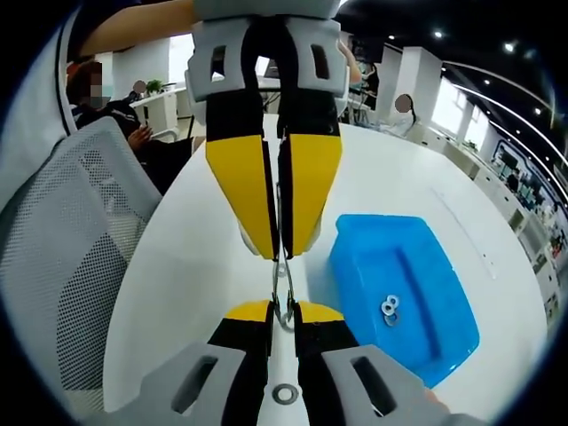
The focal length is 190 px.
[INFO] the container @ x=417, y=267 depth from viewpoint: 17.8 centimeters
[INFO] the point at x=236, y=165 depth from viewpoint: 6.2 centimeters
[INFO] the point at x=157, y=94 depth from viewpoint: 227.8 centimeters
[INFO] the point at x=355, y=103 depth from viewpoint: 186.6 centimeters
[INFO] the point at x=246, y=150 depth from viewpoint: 6.1 centimeters
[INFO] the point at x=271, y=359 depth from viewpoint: 11.6 centimeters
